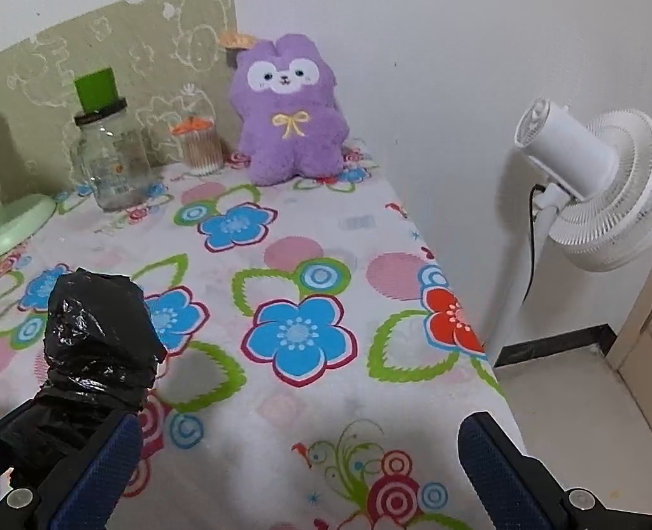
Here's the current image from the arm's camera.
Say the depth of the spot at [451, 380].
24 cm
What's the distance to the spot at [226, 490] from the camera position?
19 cm
Which of the two, the spot at [379, 230] or the white standing fan at [602, 180], is further from the camera?
The white standing fan at [602, 180]
Say the depth of the spot at [554, 388].
102 cm
Judging from the image, how far is the white standing fan at [602, 180] from the spot at [226, 490]?
62 cm
What depth would a depth sensor at the camera report for the spot at [215, 171]?
54 cm
